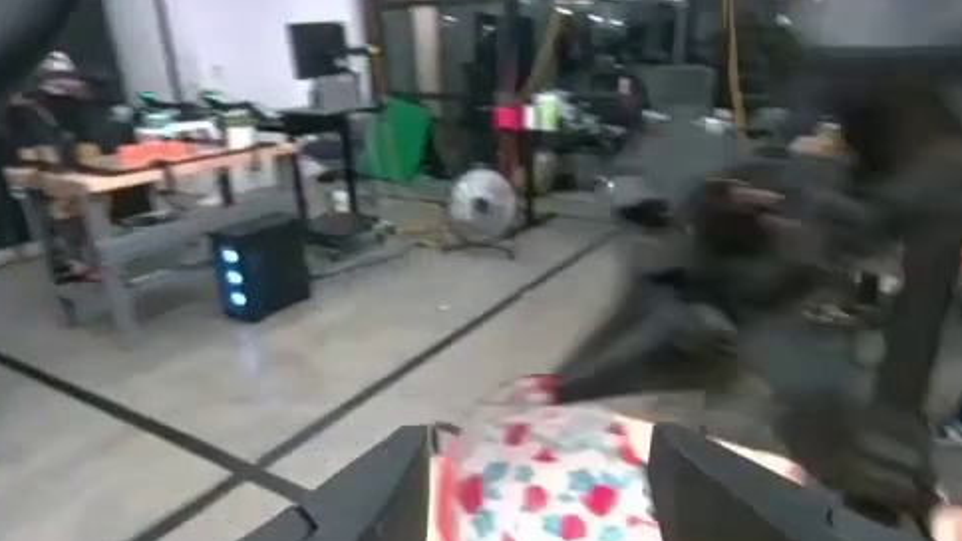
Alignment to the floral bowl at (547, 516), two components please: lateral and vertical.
right by 1.7 centimetres, down by 12.0 centimetres

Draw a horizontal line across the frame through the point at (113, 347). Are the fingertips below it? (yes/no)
yes

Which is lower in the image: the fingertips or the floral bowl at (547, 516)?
the floral bowl at (547, 516)

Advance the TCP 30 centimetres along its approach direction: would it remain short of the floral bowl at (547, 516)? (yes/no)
no

